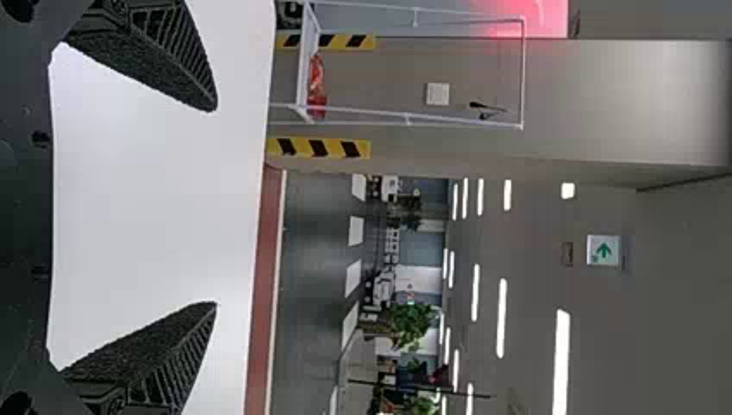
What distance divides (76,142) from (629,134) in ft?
7.727

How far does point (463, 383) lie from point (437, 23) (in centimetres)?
862.8

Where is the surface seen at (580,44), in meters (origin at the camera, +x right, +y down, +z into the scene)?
(1.179, -0.887, 2.032)

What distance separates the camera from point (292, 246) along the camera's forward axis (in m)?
3.509

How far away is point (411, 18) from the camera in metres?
2.147

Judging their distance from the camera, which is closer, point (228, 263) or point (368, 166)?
point (228, 263)

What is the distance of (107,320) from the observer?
0.305 m

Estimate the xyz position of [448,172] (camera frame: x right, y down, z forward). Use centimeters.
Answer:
(57.0, -23.6, 260.6)

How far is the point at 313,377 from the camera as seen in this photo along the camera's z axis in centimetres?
455.3

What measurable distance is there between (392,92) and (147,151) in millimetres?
1927

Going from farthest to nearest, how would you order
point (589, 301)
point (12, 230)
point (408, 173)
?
point (589, 301), point (408, 173), point (12, 230)

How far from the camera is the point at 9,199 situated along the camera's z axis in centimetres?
8.7

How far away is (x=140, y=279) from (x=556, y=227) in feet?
14.916

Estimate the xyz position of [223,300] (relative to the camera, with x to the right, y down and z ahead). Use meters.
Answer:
(-0.189, 0.124, 0.493)

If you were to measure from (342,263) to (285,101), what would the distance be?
173.62 inches

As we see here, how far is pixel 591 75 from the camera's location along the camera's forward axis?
2.008 m

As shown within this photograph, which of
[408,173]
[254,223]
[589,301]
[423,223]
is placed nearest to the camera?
[254,223]

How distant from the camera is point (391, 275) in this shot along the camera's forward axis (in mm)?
10512

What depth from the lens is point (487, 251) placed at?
780.6 cm

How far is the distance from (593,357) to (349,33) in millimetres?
3242

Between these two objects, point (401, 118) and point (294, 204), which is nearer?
point (401, 118)

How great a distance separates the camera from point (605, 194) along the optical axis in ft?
10.477

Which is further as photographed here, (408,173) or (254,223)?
(408,173)
